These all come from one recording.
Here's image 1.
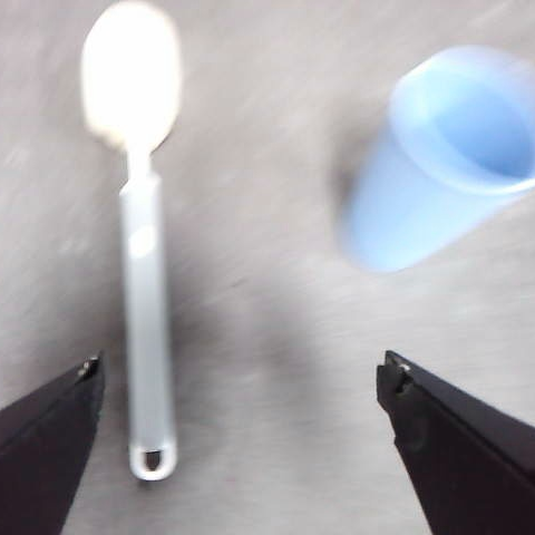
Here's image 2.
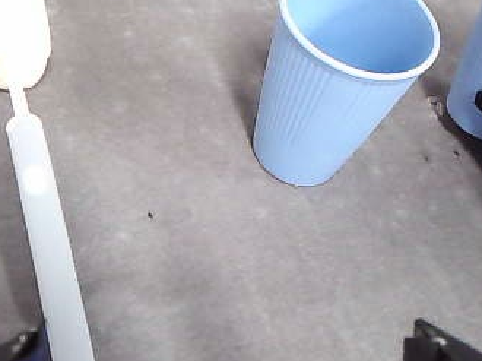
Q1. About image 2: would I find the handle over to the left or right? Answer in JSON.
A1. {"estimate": "left"}

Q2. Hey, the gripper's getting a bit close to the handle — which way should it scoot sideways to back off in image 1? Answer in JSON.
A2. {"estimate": "right"}

